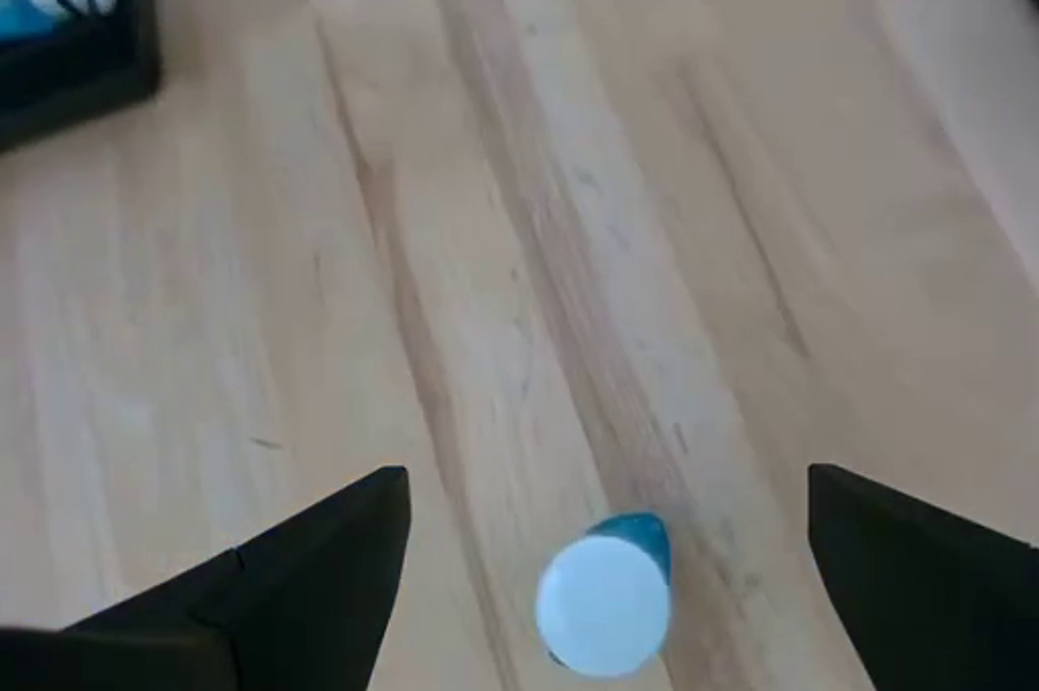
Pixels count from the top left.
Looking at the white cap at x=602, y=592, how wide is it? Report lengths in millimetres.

22

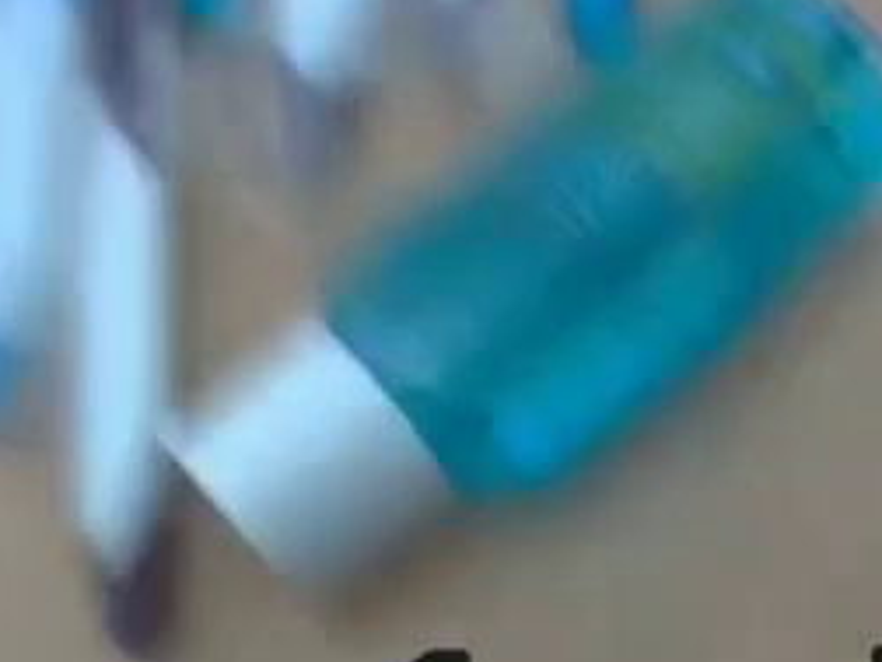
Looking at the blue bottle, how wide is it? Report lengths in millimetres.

35

